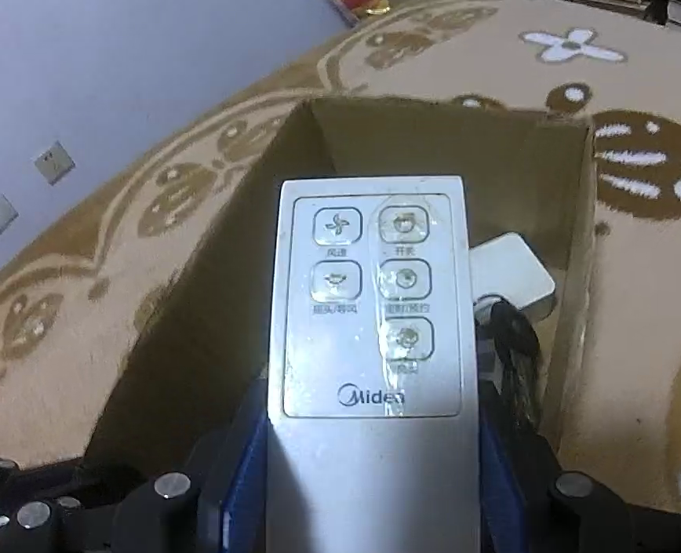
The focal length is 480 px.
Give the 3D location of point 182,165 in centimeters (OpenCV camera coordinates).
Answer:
(-16.3, -11.2, 47.0)

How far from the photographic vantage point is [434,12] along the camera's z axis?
55.5 centimetres

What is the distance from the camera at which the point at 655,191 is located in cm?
26.2

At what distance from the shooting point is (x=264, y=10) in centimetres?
115.4

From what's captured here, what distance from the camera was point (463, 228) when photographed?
116 mm

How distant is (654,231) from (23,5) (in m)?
1.244

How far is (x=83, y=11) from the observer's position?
0.911 metres

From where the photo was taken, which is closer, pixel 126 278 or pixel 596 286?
pixel 596 286

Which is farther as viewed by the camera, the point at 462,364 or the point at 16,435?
the point at 16,435

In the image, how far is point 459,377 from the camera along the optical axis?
0.344ft

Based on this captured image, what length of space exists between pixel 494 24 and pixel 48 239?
21.96 inches

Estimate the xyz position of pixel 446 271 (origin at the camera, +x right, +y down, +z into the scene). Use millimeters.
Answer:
(25, -1, 114)

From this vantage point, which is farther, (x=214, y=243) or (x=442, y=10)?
(x=442, y=10)

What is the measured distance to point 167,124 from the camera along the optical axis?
3.898ft

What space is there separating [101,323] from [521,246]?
0.998ft

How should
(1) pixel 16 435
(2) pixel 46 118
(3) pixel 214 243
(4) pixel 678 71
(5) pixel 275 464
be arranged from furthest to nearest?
1. (2) pixel 46 118
2. (4) pixel 678 71
3. (1) pixel 16 435
4. (3) pixel 214 243
5. (5) pixel 275 464

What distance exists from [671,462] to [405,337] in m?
0.171

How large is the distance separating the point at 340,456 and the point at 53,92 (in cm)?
122.1

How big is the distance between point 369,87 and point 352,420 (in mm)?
393

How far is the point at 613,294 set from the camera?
237 millimetres

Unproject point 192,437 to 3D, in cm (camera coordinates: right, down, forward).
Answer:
(-6.6, 7.0, 19.8)

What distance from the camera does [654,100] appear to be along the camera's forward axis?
0.312 m

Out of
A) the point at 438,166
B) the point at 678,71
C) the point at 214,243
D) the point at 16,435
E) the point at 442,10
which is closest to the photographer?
the point at 214,243
